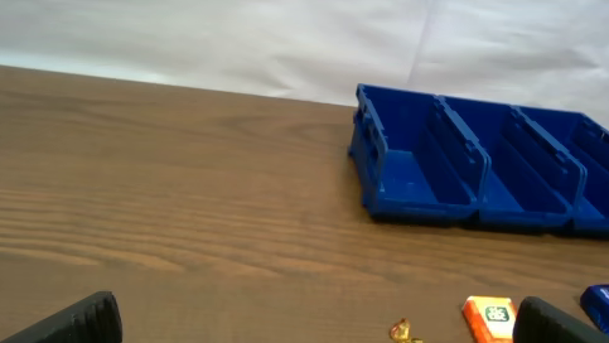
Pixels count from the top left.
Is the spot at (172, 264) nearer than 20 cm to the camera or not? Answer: No.
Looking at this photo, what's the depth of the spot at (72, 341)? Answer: Depth: 7.8 cm.
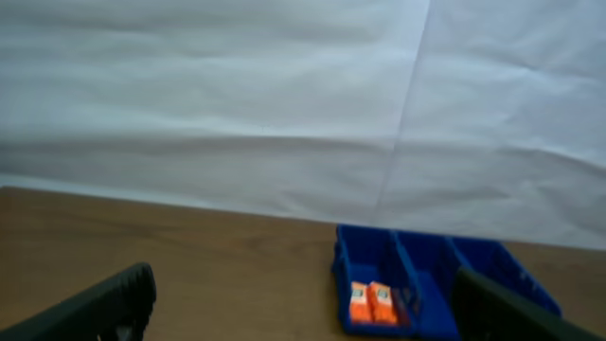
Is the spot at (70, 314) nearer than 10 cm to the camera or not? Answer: Yes.
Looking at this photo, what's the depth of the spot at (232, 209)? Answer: Depth: 65.9 cm.
